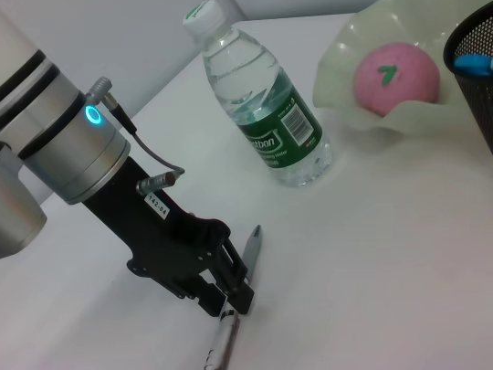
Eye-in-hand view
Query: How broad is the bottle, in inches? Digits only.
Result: 2.3
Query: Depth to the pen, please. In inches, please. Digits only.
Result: 16.3
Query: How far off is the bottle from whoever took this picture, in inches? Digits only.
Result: 17.6
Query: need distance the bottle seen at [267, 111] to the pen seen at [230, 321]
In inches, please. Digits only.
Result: 6.5
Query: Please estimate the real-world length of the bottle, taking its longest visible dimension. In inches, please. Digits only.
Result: 7.1
